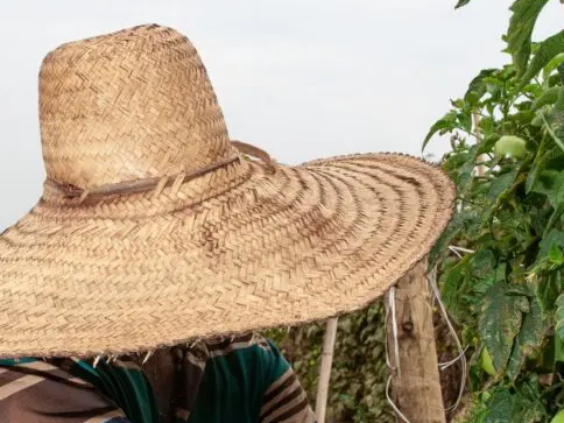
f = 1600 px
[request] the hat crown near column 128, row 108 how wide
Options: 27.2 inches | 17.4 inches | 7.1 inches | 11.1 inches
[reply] 7.1 inches
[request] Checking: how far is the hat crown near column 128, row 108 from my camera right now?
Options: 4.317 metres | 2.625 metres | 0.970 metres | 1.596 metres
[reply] 1.596 metres
